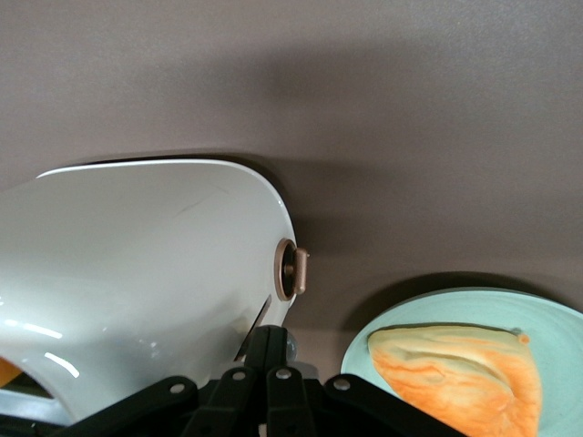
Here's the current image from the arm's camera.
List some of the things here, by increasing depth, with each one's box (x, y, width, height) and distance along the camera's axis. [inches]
bread slice: [368, 325, 174, 112], 9.0 in
light green plate: [342, 289, 241, 148], 9.4 in

